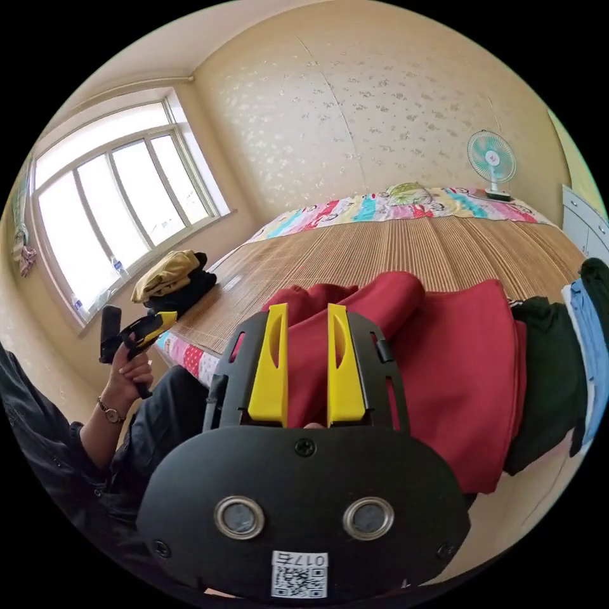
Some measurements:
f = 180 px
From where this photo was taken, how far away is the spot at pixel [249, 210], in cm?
197cm.

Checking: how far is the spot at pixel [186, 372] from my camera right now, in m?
0.48m.

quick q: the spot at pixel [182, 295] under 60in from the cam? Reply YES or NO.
YES.

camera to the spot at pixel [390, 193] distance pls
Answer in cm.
114cm.

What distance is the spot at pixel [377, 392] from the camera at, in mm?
66mm.

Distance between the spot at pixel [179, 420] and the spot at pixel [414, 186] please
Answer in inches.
71in.

